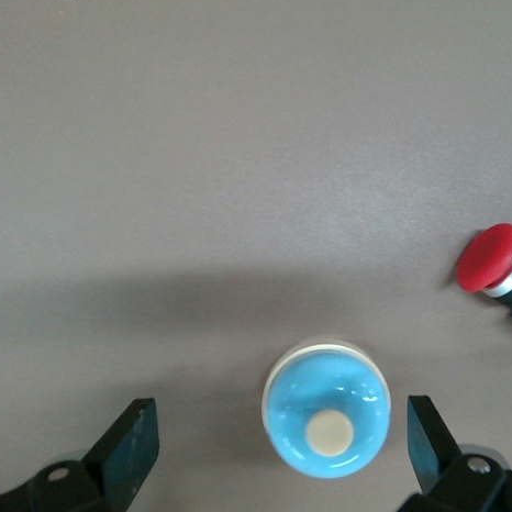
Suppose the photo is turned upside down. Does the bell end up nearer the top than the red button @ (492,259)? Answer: yes
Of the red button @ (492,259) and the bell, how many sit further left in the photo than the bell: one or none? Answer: none
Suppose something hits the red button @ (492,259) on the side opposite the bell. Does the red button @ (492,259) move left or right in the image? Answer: left
